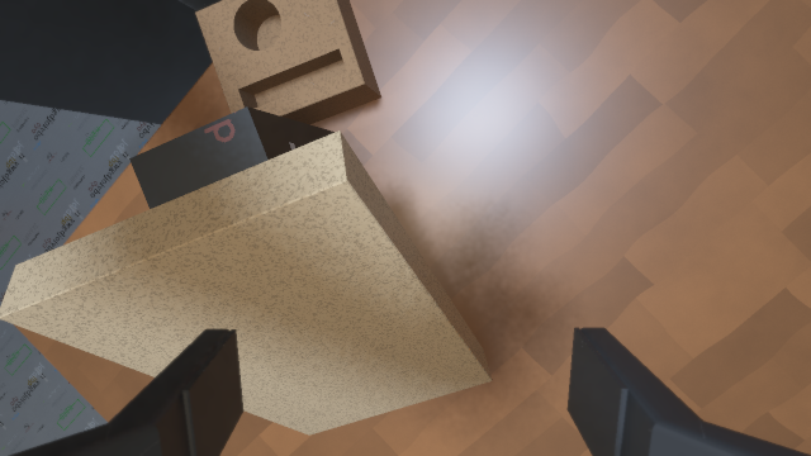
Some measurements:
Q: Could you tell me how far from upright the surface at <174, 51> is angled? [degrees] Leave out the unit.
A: 0
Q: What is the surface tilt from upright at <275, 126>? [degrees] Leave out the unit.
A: 0
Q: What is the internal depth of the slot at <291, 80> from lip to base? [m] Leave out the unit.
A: 0.022
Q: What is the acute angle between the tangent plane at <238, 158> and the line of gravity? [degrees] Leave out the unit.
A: 90
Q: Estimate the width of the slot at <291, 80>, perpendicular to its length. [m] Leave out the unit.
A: 0.015
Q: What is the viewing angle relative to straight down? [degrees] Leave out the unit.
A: 11
